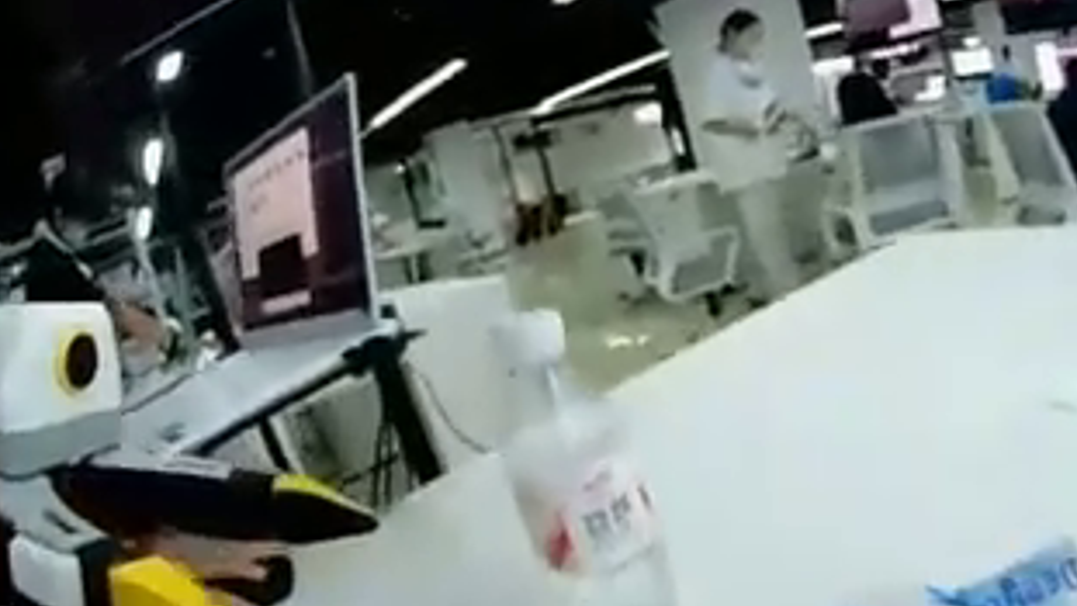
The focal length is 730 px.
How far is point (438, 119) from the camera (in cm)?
500.5
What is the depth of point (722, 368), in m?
0.77
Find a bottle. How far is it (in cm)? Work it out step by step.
Position in the image: (576, 486)
Opposite edges: (522, 510), (637, 470)
Apparent span = √((637 - 522)² + (510 - 470)²) = 122 px
Actual span ≈ 5.4 cm
Distance = focal length × actual span / apparent span = 730 × 5.4 / 122 = 32.3 cm
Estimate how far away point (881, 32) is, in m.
3.30
